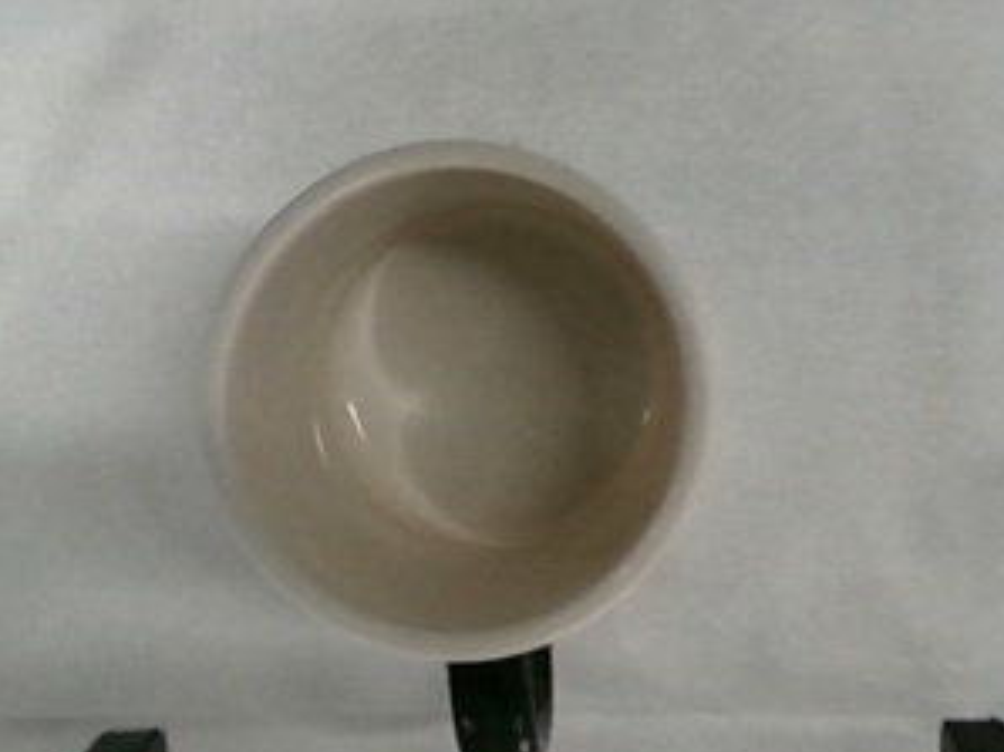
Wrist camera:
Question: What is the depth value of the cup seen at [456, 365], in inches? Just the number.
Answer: 12.6

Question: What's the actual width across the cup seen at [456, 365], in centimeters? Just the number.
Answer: 11.0

